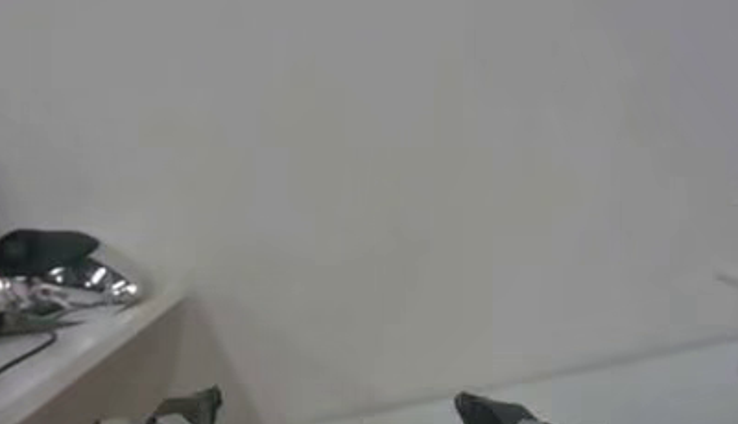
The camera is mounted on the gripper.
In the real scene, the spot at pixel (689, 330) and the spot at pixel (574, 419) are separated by 18.2 cm, point to point.
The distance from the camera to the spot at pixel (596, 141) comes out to 65.7 cm.
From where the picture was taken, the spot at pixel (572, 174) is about 66.3 cm away.
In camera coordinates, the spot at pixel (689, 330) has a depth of 67.1 cm.
